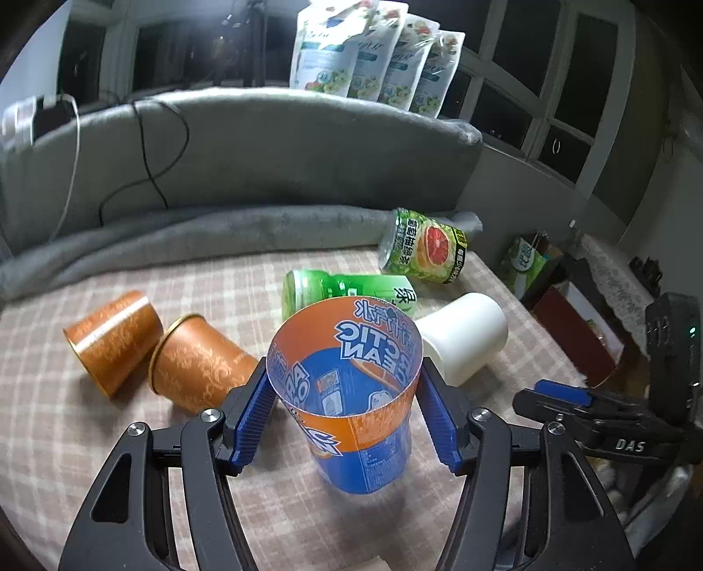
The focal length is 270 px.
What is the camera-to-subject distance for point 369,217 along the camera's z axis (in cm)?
36.2

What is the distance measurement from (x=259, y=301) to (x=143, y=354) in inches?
5.32

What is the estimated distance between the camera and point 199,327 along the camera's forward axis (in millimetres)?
169

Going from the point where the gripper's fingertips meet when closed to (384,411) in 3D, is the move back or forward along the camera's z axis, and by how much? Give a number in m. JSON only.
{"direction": "back", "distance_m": 0.042}

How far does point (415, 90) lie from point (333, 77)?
6.32 inches

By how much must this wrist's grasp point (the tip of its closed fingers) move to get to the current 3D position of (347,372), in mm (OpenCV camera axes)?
(1, 10, 14)

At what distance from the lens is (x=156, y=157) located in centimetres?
22.9

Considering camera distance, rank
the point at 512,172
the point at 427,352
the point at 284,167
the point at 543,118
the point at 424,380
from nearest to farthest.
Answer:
the point at 424,380, the point at 427,352, the point at 284,167, the point at 512,172, the point at 543,118

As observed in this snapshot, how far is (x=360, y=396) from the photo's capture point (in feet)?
0.486

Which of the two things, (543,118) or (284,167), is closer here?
(284,167)

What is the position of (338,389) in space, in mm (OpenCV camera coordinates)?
(-5, 55, 146)

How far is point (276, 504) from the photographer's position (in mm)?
142

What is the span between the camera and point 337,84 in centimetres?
34.2

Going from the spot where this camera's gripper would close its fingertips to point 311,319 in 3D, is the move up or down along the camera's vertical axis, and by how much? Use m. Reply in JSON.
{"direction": "up", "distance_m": 0.022}

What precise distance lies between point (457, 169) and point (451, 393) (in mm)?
438

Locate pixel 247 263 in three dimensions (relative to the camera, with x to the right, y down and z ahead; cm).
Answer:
(-12.3, -3.5, 31.8)

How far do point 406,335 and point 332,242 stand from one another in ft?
0.851

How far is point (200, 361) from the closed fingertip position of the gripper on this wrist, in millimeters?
95

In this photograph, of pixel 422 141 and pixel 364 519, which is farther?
pixel 422 141

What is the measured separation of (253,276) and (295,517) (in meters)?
0.254

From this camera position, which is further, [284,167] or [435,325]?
[284,167]

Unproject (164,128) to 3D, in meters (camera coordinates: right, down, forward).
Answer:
(-0.206, -0.184, 0.212)

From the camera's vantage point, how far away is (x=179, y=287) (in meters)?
0.266

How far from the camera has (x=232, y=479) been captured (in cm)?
14.6

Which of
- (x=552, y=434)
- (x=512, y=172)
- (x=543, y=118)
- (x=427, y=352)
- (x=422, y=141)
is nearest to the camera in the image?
(x=552, y=434)

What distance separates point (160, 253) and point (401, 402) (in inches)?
12.44

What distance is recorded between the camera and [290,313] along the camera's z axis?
220mm
